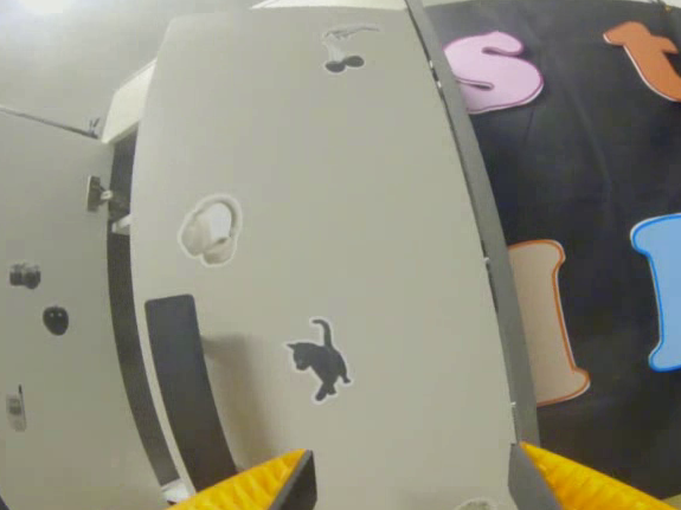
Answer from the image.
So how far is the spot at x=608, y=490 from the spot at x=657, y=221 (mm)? 650
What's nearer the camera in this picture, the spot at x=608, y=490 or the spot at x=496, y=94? spot at x=608, y=490
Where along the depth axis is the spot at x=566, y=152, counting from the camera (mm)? 572
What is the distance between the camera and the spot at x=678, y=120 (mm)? 486
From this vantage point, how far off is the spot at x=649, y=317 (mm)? 484
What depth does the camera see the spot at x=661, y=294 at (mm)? 480
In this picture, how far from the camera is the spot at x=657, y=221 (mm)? 495
